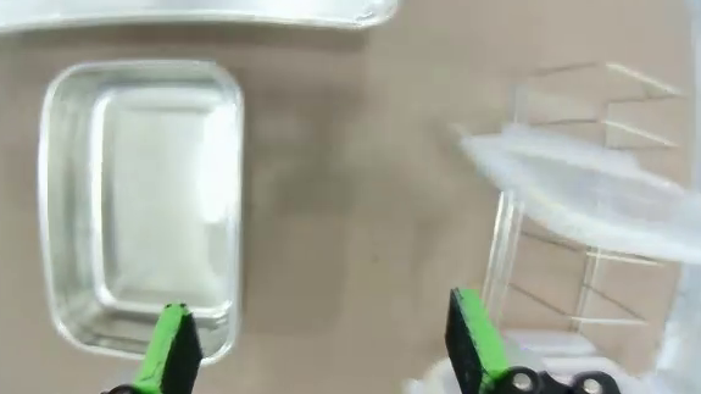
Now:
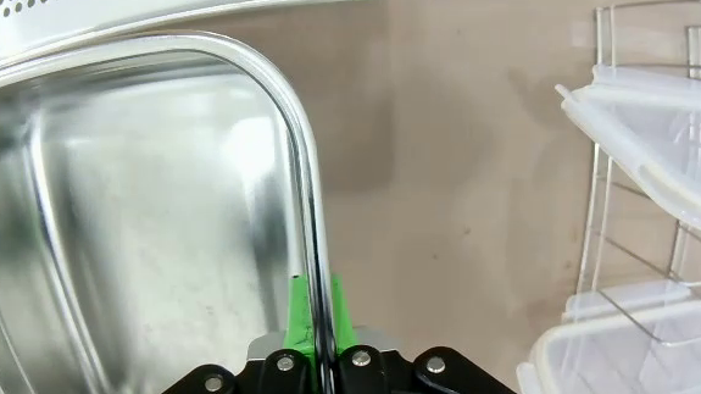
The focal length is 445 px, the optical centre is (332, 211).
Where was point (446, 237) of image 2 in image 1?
[355, 262]
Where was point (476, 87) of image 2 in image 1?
[397, 130]
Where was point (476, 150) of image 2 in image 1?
[390, 186]
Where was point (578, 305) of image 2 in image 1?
hidden
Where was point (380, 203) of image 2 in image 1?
[299, 222]
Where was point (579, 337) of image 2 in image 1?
hidden
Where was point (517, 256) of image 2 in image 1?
[420, 290]
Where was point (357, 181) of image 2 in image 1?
[281, 199]
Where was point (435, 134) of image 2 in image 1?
[356, 167]
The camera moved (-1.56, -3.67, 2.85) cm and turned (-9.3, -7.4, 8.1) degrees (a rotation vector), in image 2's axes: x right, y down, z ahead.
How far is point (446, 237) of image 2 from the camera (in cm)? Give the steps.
Match in image 1: (355, 262)
Lens distortion: small
Without the rotation = (355, 262) rotated by (9.3, 7.4, -8.1) degrees = (415, 182)
Parallax in y = 182 - 237 = -55 px
Pixels from centre = 182 - 211 = -29 px
Depth = (focal length · move down - pixels from centre · move ahead) / parallax = (445 · (-3.67) - (-29) · 2.85) / (-55) = (-1633.15 - (-82.65)) / (-55) = -1550.5 / (-55) = 28.2 cm
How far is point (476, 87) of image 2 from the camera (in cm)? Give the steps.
Match in image 1: (397, 130)
Lens distortion: too large to triangulate
Depth by eye ≈ 25.2 cm
